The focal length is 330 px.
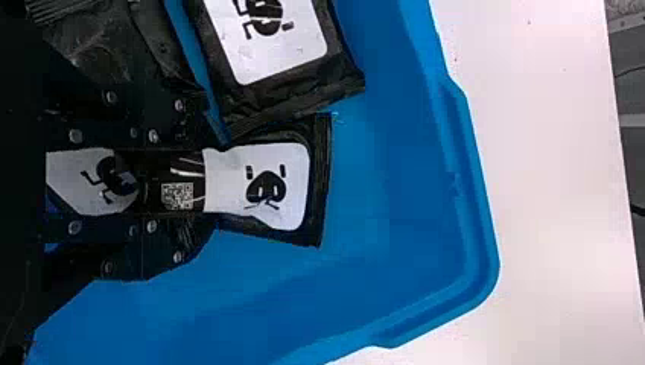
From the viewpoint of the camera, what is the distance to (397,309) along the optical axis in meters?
0.184

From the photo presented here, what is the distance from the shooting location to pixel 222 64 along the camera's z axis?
0.607 ft

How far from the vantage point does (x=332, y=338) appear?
178 mm

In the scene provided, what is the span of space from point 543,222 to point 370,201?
0.160 metres

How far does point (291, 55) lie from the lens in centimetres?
19.1

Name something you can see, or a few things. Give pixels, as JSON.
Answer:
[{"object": "black packet", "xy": [282, 186]}]

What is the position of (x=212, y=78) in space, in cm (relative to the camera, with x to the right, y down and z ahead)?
(-6.4, -6.0, 19.1)

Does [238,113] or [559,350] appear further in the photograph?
[559,350]

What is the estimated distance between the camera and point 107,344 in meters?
0.182

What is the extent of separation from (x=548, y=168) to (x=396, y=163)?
14.8 cm

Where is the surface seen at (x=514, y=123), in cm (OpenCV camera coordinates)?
(15.1, -4.5, 25.7)

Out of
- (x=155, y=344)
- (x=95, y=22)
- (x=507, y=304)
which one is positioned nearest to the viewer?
(x=95, y=22)

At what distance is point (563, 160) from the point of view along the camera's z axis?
0.890ft

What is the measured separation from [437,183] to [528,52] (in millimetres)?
150

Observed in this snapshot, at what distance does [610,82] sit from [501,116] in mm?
105

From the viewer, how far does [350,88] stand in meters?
0.211

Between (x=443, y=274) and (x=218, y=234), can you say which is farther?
(x=218, y=234)

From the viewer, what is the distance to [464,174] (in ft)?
0.563
